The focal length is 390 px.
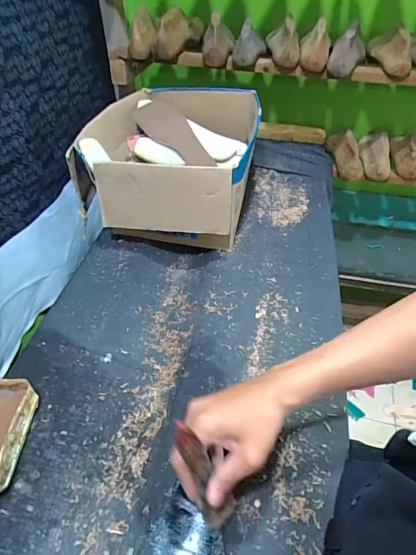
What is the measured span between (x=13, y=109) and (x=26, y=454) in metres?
0.599

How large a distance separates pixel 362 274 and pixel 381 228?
0.772ft

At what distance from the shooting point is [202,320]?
2.033 ft

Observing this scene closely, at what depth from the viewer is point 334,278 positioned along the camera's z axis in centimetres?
68.5

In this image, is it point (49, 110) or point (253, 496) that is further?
point (49, 110)

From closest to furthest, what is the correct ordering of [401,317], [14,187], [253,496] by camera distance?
[401,317] < [253,496] < [14,187]

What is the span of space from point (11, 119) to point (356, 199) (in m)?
1.089

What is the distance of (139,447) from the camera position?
48.9cm

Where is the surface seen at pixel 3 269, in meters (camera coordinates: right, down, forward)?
(-0.415, -0.016, 0.784)

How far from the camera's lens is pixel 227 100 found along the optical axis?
829 millimetres

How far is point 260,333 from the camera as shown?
60.4 cm

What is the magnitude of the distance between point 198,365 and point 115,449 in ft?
0.503

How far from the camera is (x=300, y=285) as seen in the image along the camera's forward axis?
0.677 meters

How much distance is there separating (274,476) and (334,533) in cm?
9.2

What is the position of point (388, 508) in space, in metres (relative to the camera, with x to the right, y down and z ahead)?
(0.134, 0.170, 0.285)

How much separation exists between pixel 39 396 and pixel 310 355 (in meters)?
0.349

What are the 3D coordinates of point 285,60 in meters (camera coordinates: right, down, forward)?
(0.165, -0.460, 0.818)

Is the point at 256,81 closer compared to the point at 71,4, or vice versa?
the point at 71,4

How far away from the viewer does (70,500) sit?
45.0 centimetres

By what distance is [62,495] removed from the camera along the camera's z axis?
0.450m

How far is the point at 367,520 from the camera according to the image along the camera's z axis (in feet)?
0.996

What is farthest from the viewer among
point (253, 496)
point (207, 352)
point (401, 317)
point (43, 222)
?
point (43, 222)

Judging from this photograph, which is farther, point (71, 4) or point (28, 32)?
point (71, 4)
